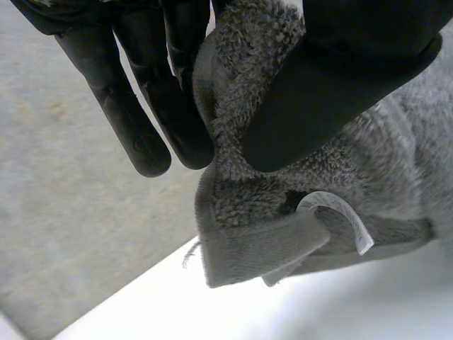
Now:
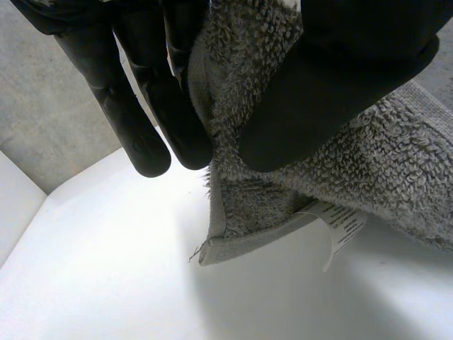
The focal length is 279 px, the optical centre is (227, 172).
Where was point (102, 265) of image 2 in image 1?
out of view
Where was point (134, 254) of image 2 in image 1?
out of view
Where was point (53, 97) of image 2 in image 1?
[58, 247]
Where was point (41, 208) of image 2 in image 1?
out of view
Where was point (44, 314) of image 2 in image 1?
out of view
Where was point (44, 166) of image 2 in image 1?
[39, 318]
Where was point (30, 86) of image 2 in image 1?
[37, 240]
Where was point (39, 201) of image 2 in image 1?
out of view
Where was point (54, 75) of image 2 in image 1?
[61, 227]
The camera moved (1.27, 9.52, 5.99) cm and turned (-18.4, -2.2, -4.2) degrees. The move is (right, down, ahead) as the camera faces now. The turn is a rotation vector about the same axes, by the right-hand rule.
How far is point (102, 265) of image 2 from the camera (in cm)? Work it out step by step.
In image 1: out of view, so can't triangulate
Depth ~ 27.5 cm
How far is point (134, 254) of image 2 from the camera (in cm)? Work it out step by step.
In image 1: out of view, so can't triangulate
Depth ~ 26.5 cm
